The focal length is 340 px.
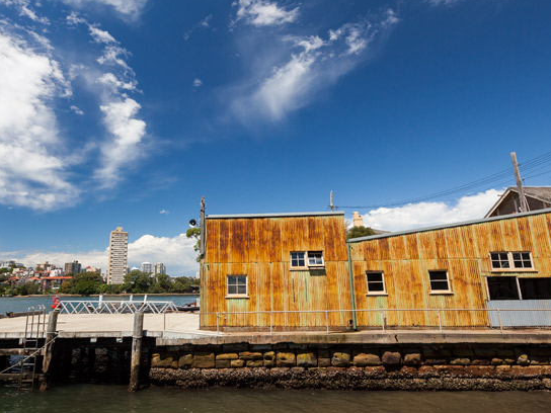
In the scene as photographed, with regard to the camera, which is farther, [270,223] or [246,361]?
[270,223]

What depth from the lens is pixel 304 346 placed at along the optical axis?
47.3ft

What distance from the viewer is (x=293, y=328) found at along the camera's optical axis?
16066 millimetres

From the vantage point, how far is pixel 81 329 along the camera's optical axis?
15.7 meters

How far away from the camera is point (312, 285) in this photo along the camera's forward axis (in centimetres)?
1655

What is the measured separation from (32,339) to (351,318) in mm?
14389

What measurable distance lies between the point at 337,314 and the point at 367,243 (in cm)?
369

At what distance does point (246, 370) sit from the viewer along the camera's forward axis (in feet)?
46.6

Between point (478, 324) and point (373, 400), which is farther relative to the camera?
point (478, 324)

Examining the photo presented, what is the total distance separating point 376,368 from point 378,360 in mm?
337

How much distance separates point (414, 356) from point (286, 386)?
211 inches

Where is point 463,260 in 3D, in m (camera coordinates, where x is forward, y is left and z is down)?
(17.09, -8.66, 2.56)

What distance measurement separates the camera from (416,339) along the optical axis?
14078mm

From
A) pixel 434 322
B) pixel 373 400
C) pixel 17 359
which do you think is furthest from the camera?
pixel 17 359

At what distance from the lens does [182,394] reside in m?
13.4

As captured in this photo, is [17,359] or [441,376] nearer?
[441,376]

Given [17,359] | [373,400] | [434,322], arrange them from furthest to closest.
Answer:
[17,359], [434,322], [373,400]

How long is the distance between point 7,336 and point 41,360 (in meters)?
4.86

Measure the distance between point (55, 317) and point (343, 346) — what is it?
12445 mm

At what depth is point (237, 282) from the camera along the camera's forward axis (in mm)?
16493

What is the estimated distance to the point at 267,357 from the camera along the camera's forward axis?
14.4 metres

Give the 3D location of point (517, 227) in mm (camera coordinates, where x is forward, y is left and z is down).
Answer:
(17463, -11222, 1005)

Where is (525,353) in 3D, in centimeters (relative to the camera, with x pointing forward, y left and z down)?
(1488, -987, 592)
